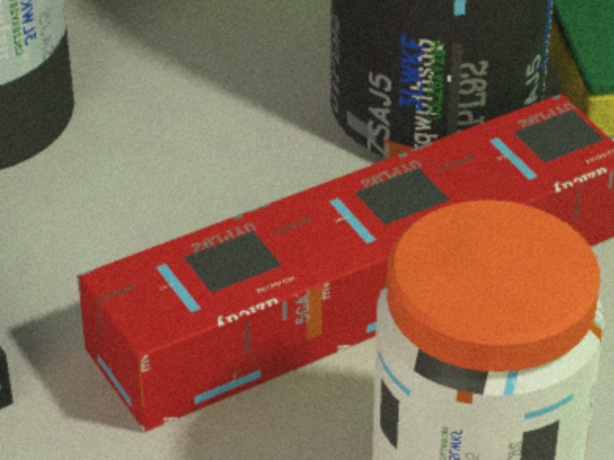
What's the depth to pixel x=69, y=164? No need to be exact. That's 0.79 m.
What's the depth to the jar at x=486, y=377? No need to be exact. That's 0.58 m.
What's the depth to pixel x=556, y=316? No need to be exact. That's 0.58 m.
